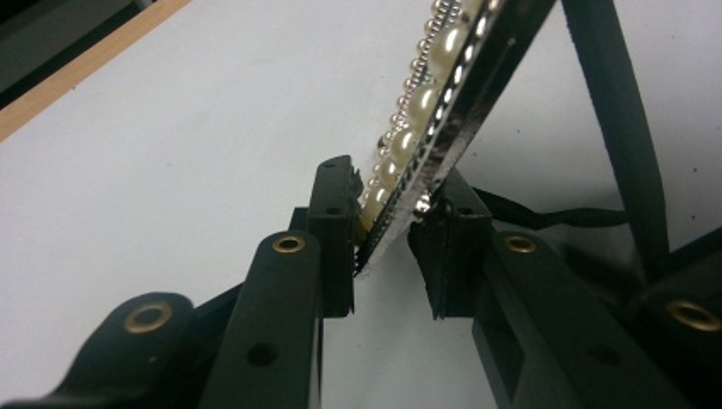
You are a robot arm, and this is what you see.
How far away does pixel (x=664, y=256) sit from the point where this was shot, in cm? Answer in a sentence.
The distance between the lens and pixel (x=664, y=256) is 11.6 centimetres.

If I'm looking through this camera, how far away is pixel (x=251, y=295), in cm? Answer in a sentence.
Pixel (x=251, y=295) is at a depth of 6.4 centimetres.

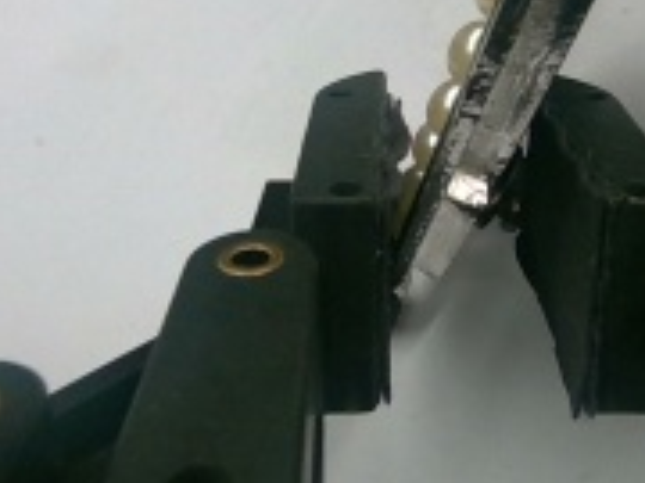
How far away does pixel (x=91, y=91) sit from the point where this was shot, in cm? Answer in a sentence.
The distance between the lens and pixel (x=91, y=91) is 25.6 centimetres.

If I'm looking through this camera, how far away is pixel (x=499, y=109), in cm? Answer in a sentence.
Pixel (x=499, y=109) is at a depth of 8.5 centimetres.

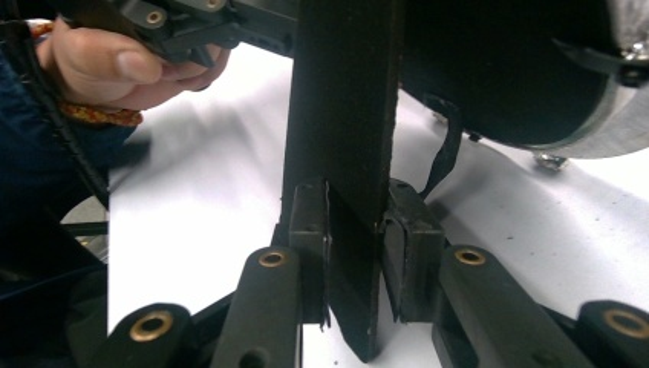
How far away does the flat black stand at pixel (x=345, y=92) sit from the point where this was shot, in cm? Answer in a sentence.
The distance between the lens and the flat black stand at pixel (x=345, y=92) is 8.6 centimetres.

If I'm looking through this camera, how far away is pixel (x=632, y=190), in cm? Answer in a sentence.
Pixel (x=632, y=190) is at a depth of 12.7 centimetres.

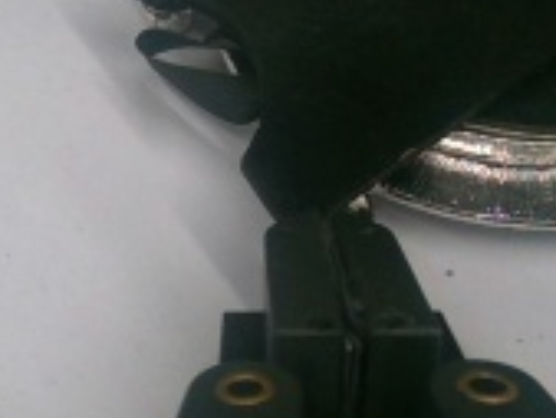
How far away does the black flap-like stand at pixel (x=419, y=14) sit from the point where this was shot, in cm? Answer in a sentence.
The distance between the lens and the black flap-like stand at pixel (x=419, y=14) is 13.1 centimetres.

If I'm looking through this camera, how far away is pixel (x=212, y=37), in cm? Answer in a sentence.
Pixel (x=212, y=37) is at a depth of 13.0 centimetres.

